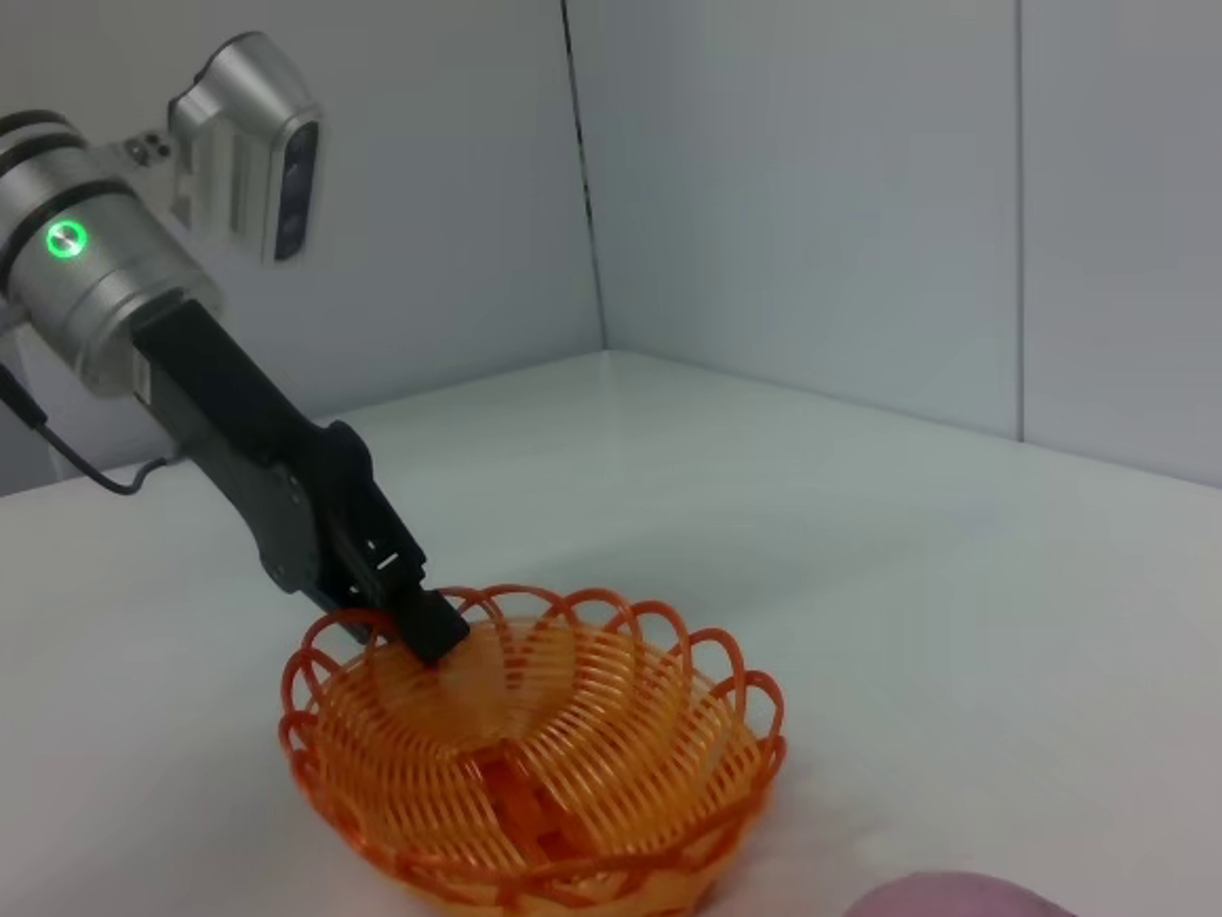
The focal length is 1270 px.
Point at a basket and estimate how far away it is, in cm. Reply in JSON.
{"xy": [559, 785], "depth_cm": 36.0}
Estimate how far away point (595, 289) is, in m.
0.932
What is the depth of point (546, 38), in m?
0.870
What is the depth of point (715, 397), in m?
0.772
